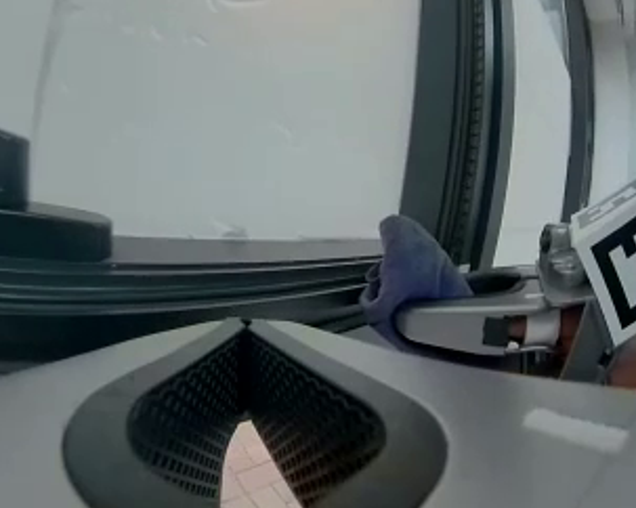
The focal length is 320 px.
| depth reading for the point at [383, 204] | 384 mm |
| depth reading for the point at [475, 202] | 363 mm |
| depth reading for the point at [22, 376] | 59 mm |
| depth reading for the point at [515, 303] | 192 mm |
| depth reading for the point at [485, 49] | 319 mm |
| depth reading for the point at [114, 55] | 146 mm |
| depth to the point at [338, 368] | 88 mm |
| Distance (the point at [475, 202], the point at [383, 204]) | 107 mm |
